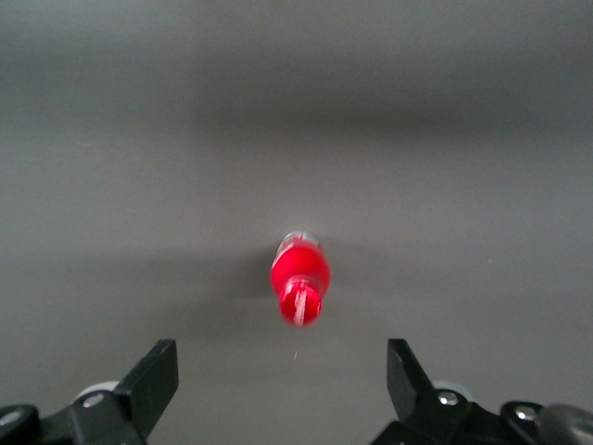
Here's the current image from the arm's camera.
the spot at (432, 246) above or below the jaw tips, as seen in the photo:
above
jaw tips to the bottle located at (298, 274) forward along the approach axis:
11.1 cm
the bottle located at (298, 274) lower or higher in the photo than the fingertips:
higher
